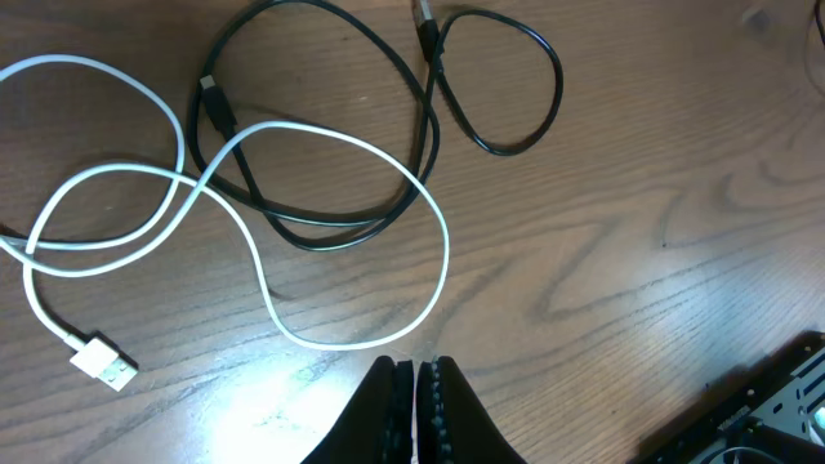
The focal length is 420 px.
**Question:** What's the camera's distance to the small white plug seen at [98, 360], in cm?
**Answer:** Seen from the camera, the small white plug seen at [98, 360] lies at a depth of 19.8 centimeters.

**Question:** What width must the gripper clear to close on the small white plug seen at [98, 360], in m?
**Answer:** The width across the small white plug seen at [98, 360] works out to 0.014 meters.

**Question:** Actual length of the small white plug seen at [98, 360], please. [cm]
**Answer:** The estimate for the length of the small white plug seen at [98, 360] is 2.6 centimeters.

